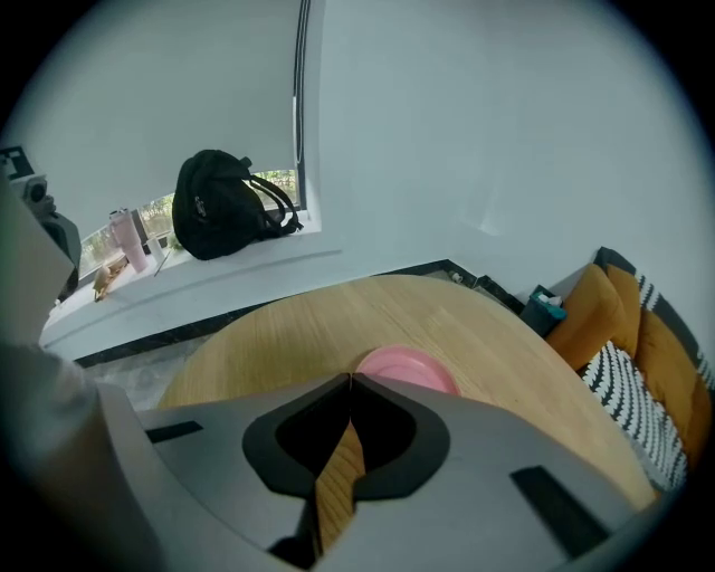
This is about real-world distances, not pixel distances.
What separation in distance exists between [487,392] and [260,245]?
68.9 centimetres

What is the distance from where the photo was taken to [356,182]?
22.38 inches

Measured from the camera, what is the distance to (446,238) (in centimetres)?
100.1

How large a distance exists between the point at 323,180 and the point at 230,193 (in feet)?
0.99

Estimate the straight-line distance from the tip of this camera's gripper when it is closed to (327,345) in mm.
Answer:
71

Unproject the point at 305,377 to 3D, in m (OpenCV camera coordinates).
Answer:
(-0.045, 0.081, 0.145)

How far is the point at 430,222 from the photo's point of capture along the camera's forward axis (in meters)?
0.86

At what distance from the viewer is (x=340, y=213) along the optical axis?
0.62 metres

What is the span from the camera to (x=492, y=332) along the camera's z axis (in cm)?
18.8

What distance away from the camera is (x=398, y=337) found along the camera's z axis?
0.604ft

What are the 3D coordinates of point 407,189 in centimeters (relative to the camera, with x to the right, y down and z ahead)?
(24.1, -46.1, 67.0)

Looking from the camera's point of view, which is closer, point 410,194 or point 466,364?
point 466,364

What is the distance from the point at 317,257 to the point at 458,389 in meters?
0.67

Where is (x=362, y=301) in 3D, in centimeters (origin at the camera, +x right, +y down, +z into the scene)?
(1.2, 1.3, 23.1)

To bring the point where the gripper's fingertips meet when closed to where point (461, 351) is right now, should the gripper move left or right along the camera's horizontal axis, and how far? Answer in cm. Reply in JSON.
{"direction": "right", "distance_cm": 13.2}

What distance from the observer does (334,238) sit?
26.84 inches

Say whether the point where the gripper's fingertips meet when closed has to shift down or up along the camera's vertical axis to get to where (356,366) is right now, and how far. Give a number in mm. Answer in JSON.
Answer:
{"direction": "down", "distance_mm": 21}

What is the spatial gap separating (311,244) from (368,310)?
1.704ft

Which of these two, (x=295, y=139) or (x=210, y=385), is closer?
(x=210, y=385)

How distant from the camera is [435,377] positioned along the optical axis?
13.5 centimetres

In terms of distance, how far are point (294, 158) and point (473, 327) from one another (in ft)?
2.81

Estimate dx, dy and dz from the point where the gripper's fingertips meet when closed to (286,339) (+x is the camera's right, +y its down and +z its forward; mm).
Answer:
(-68, 0, 71)

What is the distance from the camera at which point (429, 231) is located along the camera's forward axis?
2.949ft

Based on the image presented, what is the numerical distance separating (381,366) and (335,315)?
0.09m

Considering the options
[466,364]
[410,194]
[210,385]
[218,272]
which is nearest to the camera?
[210,385]

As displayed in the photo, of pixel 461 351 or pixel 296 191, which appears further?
pixel 296 191

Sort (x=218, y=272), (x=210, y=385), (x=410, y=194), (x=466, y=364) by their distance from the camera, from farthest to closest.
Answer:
(x=410, y=194), (x=218, y=272), (x=466, y=364), (x=210, y=385)
